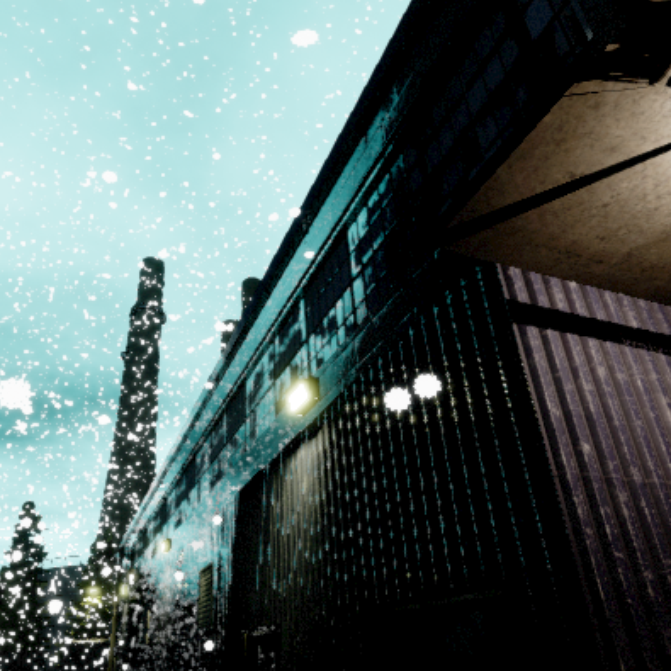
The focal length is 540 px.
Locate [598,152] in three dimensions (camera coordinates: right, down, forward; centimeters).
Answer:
(129, -90, 294)

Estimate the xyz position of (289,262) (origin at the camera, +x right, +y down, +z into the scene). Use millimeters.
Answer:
(-662, -975, 7523)

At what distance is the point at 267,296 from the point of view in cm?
819

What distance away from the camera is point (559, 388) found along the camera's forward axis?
327cm

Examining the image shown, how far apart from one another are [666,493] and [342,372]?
9.55 ft

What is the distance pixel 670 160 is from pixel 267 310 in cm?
583

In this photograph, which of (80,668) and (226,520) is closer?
(226,520)

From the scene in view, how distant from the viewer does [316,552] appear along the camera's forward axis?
17.2 ft

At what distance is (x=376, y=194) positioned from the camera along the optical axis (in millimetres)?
5749

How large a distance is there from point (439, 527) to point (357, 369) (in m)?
1.85

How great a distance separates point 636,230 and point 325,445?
3.27 m

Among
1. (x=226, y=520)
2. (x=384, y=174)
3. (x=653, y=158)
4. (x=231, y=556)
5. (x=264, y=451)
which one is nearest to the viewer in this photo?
(x=653, y=158)

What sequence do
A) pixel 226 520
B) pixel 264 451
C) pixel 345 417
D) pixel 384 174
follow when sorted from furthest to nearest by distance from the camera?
pixel 226 520 → pixel 264 451 → pixel 384 174 → pixel 345 417

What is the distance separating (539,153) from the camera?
2.90 metres

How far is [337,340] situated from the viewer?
19.8 ft

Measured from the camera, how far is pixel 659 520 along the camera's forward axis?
10.1ft

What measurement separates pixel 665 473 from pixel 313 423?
336 centimetres

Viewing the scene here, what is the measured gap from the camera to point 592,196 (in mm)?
3198

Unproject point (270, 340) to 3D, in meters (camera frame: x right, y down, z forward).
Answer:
(-1.00, 0.10, 8.16)

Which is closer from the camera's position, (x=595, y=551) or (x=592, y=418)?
(x=595, y=551)

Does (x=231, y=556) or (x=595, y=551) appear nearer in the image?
(x=595, y=551)

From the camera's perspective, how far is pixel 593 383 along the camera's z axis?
3427 mm

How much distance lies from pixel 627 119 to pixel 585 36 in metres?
1.05
